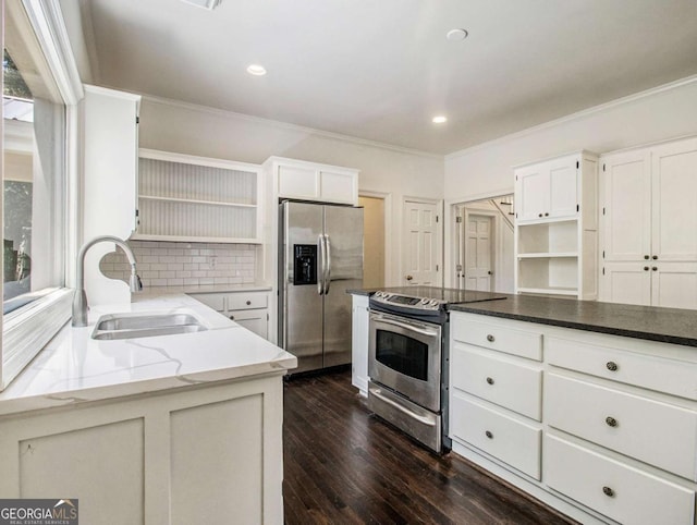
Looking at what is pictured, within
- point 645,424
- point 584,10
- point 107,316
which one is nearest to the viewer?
point 645,424

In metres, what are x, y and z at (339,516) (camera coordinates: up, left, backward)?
(-1.22, 0.04, -1.75)

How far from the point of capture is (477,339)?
84.7 inches

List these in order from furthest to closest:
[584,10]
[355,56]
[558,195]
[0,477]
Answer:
[558,195], [355,56], [584,10], [0,477]

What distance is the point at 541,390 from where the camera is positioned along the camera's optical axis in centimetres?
183

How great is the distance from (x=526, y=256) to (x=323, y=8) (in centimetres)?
312

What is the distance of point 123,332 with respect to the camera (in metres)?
1.81

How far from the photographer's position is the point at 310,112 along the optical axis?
3912 millimetres

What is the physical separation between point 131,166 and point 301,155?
2.31 m

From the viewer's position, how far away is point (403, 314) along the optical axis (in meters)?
2.60

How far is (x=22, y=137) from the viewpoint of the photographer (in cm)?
151

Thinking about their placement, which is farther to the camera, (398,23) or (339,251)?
(339,251)

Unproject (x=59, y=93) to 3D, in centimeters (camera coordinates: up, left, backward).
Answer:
(92, 157, -197)

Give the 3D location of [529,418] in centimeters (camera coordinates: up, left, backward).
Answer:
(-81, -94, -188)

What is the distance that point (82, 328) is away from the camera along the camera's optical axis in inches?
61.2

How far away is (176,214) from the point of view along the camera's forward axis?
3.71 m

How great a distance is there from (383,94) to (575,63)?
1576 mm

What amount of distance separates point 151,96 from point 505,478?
4.24 m

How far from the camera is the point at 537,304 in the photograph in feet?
7.65

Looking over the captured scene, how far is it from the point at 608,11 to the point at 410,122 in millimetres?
2109

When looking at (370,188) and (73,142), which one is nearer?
(73,142)

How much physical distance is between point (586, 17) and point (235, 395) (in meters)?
3.00

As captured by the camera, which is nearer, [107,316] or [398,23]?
[107,316]
